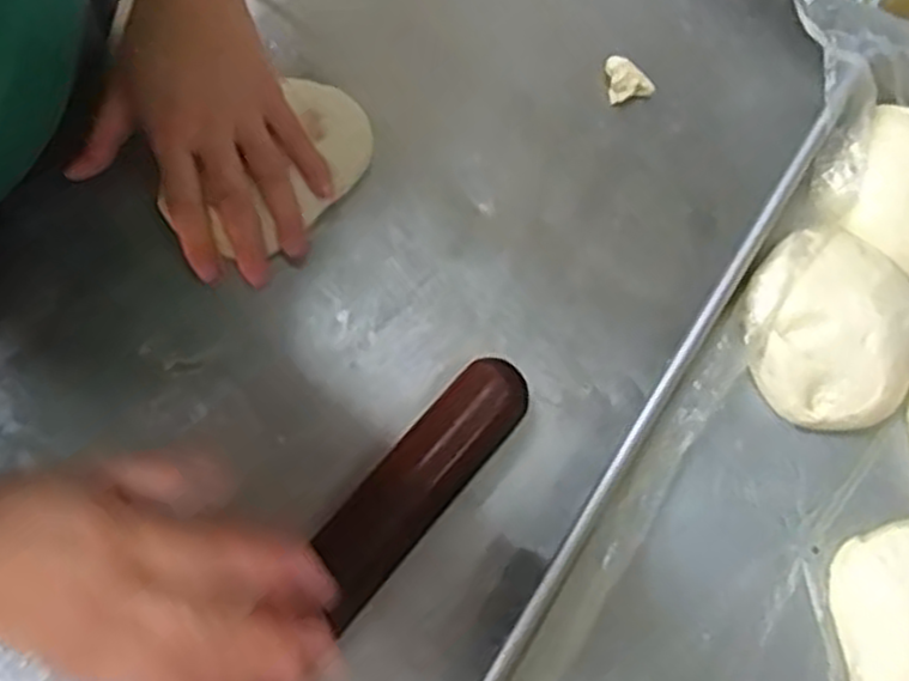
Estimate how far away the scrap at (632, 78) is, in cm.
53.8
